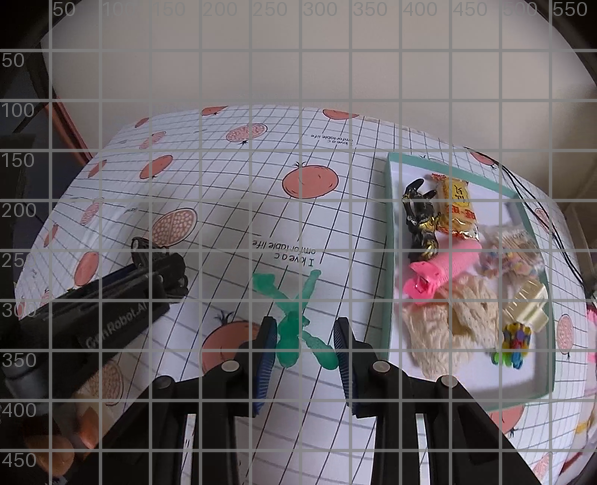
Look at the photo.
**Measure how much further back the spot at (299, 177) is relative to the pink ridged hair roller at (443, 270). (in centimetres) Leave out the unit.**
11.2

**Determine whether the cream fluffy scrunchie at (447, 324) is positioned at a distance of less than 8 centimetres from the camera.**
Nope

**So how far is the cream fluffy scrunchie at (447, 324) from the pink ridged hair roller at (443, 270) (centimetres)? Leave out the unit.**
4.6

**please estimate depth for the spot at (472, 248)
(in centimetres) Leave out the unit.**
18.7

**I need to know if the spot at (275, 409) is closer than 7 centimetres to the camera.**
Nope

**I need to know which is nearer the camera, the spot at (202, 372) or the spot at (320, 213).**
spot at (202, 372)

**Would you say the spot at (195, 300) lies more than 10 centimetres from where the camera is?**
Yep

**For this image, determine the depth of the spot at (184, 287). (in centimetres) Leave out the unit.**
16.1

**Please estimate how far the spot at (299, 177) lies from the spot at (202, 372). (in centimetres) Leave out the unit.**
24.9

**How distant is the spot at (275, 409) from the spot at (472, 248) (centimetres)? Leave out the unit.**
23.8

